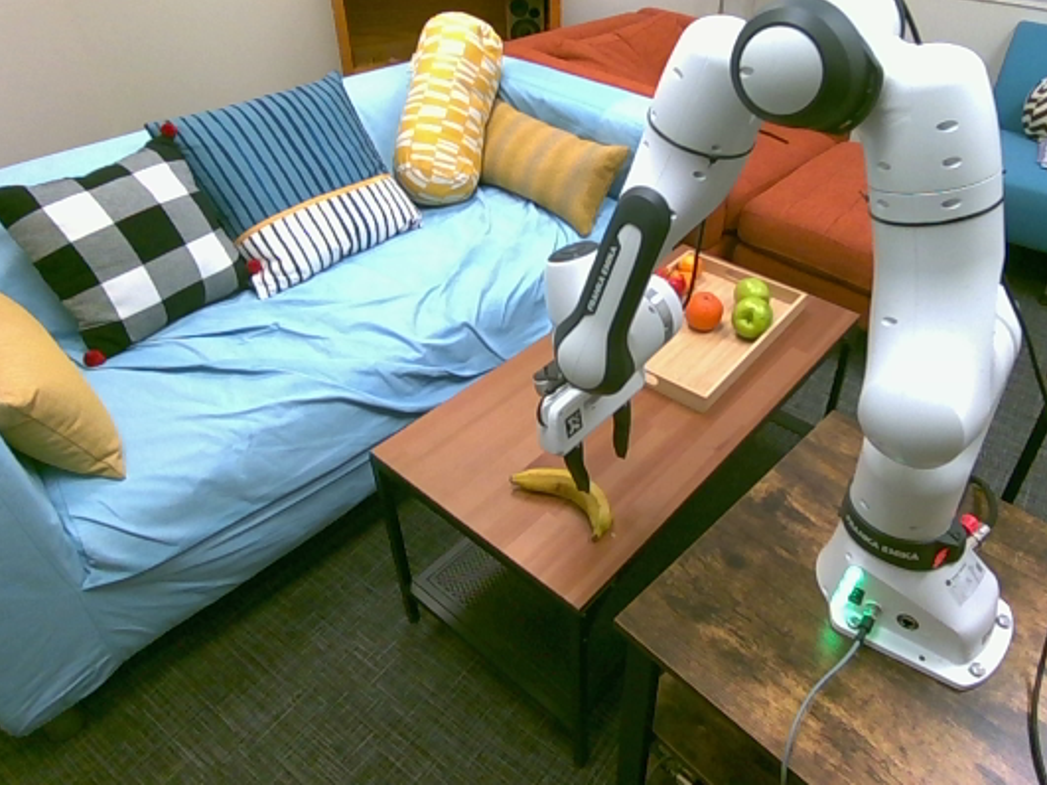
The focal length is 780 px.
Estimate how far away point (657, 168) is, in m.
0.77
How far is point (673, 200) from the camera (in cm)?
76.4
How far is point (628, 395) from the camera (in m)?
1.10
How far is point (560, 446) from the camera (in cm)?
99.6
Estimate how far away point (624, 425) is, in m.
1.12
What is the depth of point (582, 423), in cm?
102.4
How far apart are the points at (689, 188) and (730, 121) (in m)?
0.08
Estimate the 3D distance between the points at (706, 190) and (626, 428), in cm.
46.4
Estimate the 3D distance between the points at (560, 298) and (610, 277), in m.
0.16
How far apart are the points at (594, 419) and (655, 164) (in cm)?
40.5
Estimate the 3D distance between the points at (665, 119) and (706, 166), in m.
0.06
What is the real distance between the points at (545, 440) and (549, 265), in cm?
22.8
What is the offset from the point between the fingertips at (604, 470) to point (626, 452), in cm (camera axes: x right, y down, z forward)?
3.2, -2.2, 1.7
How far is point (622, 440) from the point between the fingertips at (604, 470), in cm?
4.9
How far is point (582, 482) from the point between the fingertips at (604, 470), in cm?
5.4
